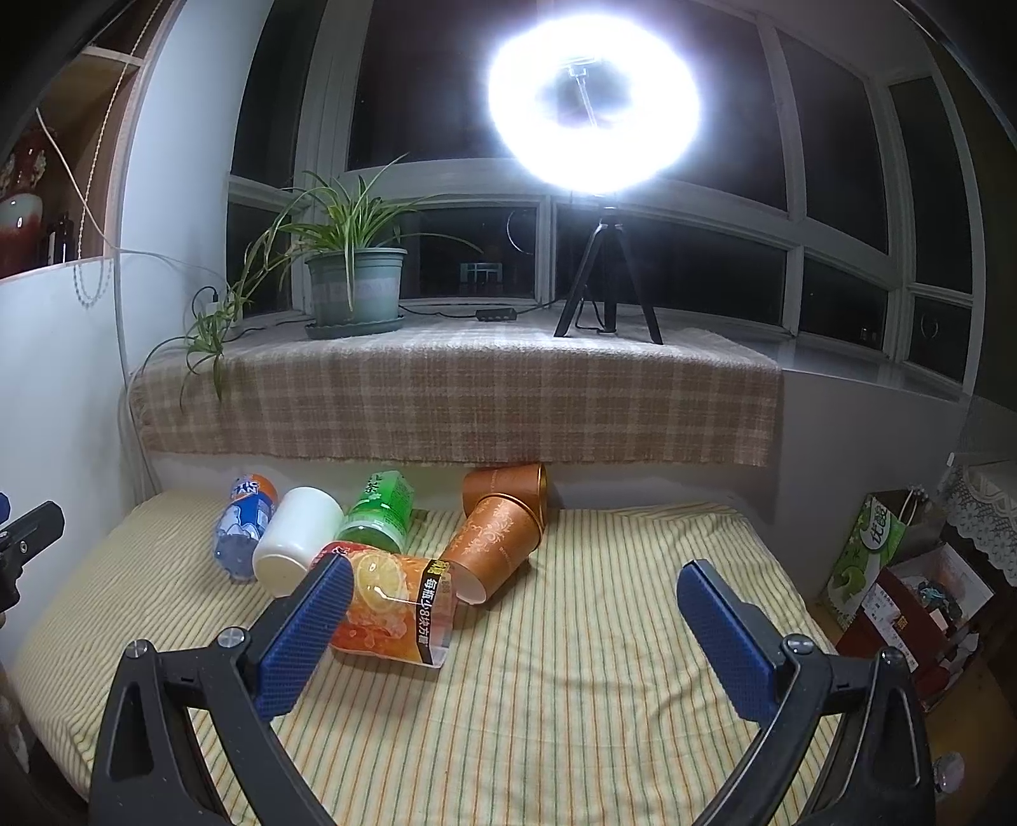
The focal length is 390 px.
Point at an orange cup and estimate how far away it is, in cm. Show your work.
Pixel: (499, 534)
Edge pixels: (463, 524), (514, 571)
Span in pixels = √((514 - 463)² + (571 - 524)²) = 69 px
Actual span ≈ 6.0 cm
Depth = focal length × actual span / span in pixels = 390 × 6.0 / 69 = 33.9 cm
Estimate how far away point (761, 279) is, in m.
1.096
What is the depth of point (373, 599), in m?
0.226
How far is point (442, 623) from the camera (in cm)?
24.6
